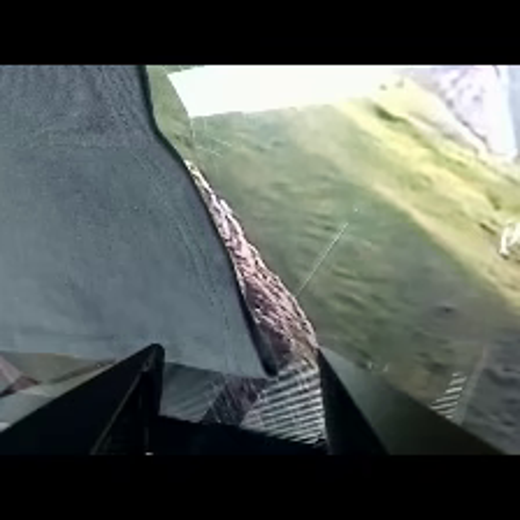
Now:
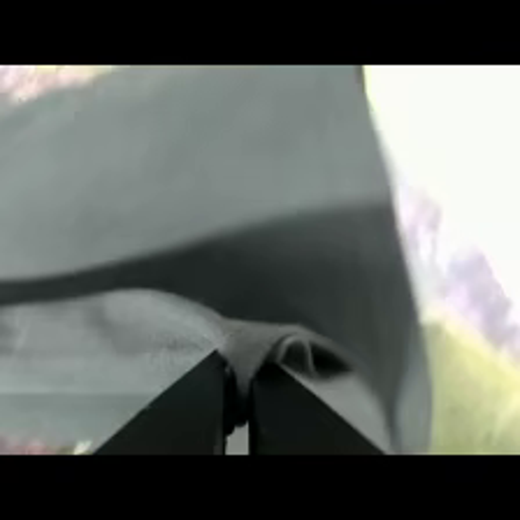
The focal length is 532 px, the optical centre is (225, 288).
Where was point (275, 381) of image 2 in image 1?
on the gripper
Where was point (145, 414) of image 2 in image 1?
on the gripper
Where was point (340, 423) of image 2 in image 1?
on the gripper
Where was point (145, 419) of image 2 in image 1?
on the gripper
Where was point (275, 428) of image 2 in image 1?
on the gripper
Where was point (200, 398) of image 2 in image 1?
on the gripper
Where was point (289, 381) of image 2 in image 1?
on the gripper
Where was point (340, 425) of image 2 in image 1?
on the gripper
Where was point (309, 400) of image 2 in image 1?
on the gripper
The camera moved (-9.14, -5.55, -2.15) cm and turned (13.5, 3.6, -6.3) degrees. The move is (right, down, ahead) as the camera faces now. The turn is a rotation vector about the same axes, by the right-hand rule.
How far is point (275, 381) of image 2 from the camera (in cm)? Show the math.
Match in image 1: it moves with the camera, so can't triangulate
Estimated depth ≈ 13.4 cm
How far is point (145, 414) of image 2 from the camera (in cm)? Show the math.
Match in image 1: it moves with the camera, so can't triangulate
Estimated depth ≈ 11.6 cm
